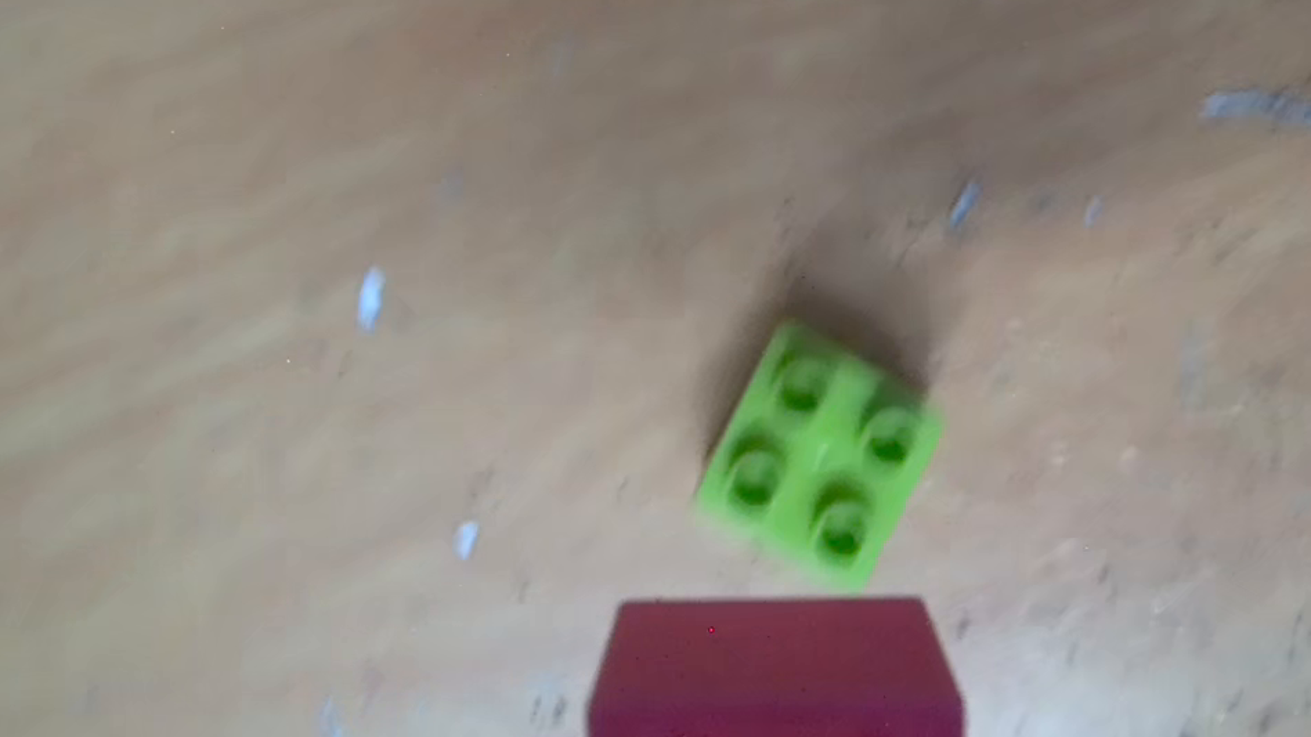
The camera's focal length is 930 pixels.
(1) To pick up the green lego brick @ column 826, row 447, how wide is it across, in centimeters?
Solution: 3.1cm or so.
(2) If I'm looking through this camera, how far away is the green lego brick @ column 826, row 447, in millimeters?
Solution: About 153mm from the camera.
